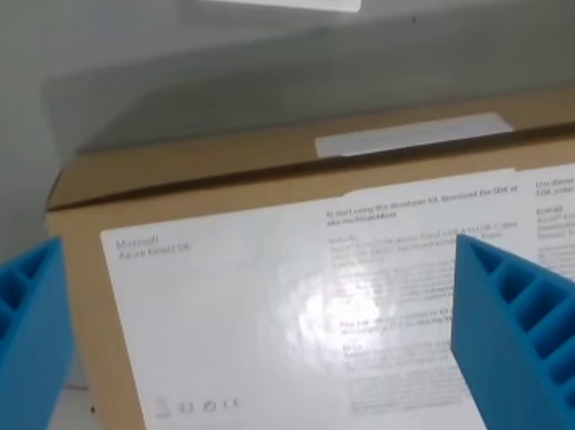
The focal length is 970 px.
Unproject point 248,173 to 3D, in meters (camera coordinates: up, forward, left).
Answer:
(0.016, 0.370, 0.015)

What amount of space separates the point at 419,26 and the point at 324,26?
39mm

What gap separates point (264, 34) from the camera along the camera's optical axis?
0.410 meters

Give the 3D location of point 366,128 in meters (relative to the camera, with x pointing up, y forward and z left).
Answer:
(0.036, 0.403, -0.032)

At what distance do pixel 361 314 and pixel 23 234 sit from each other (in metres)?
0.162

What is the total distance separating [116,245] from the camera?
37.8 centimetres

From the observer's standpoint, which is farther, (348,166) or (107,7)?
(107,7)

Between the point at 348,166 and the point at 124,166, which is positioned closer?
the point at 348,166

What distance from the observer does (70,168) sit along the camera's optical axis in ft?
1.367

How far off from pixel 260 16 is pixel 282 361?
14.3 centimetres

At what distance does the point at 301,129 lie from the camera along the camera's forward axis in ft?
1.361

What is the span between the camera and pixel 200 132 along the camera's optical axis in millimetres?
426

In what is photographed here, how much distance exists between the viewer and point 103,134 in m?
0.425

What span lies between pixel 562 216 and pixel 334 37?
0.119m

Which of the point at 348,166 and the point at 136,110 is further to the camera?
the point at 136,110

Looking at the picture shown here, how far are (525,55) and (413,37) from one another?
48mm

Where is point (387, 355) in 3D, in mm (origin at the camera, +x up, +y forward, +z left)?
(-58, 401, -41)

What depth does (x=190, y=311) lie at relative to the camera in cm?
39.1

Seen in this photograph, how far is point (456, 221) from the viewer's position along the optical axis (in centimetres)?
37.9

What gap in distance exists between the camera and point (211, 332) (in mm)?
394

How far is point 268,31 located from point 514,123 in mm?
108
